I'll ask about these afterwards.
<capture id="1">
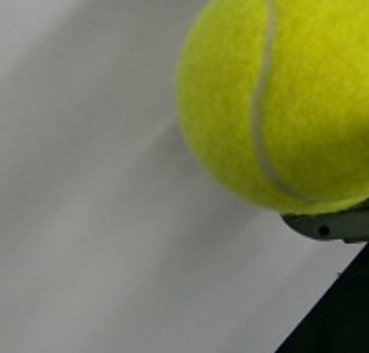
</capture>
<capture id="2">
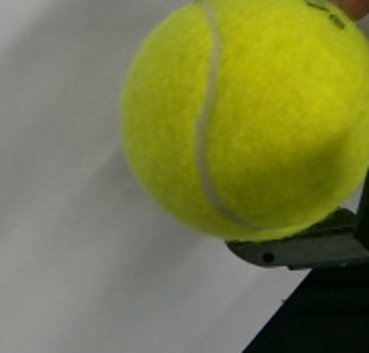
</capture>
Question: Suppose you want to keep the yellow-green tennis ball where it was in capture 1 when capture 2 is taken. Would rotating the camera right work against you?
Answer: yes

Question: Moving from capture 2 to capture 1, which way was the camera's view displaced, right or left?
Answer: left

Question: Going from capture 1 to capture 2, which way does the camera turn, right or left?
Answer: right

